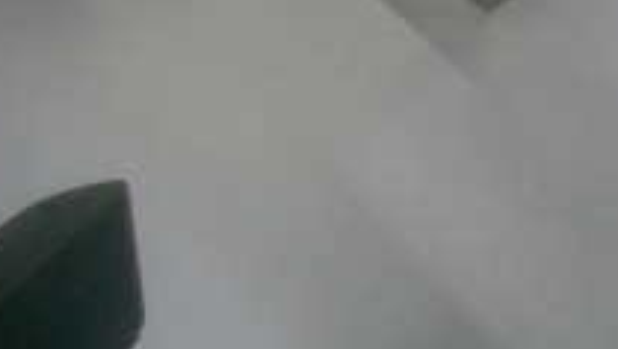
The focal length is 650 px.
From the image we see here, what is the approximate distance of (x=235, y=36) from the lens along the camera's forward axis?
0.20 meters

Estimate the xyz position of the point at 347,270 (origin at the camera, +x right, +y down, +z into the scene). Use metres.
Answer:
(0.010, 0.025, 0.166)

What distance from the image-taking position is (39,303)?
72mm

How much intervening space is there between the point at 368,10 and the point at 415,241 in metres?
0.08

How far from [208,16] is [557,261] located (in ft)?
0.41

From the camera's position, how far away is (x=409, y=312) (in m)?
0.16

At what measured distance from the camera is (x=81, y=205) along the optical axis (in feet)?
0.28

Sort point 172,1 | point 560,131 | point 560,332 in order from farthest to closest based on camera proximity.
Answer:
1. point 172,1
2. point 560,131
3. point 560,332

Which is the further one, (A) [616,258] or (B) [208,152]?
(B) [208,152]

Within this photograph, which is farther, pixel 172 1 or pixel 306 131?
pixel 172 1

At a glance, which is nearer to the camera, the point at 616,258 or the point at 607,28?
the point at 616,258

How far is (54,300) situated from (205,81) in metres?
0.13

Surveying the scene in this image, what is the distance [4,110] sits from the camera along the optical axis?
19.5 centimetres

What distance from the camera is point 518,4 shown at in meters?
0.20

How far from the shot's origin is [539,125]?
17.8 cm

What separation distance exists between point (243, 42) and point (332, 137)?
0.04 meters

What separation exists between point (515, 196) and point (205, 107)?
91 millimetres

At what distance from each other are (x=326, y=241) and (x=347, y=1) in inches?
3.09

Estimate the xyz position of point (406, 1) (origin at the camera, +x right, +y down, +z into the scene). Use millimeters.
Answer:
(31, -54, 199)

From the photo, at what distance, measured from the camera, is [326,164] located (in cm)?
17.9

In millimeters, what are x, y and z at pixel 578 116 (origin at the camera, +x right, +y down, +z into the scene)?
(78, -17, 178)

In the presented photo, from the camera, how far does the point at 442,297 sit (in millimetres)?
161

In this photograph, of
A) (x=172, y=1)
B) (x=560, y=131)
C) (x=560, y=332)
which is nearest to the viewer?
(x=560, y=332)
